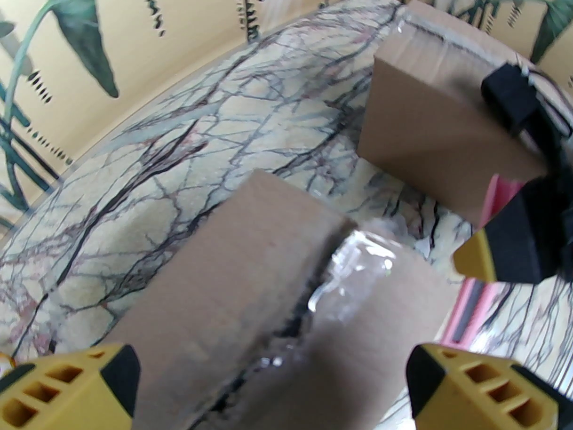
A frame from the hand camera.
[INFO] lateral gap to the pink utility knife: Right 15.5 cm
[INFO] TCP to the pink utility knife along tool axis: 6.7 cm
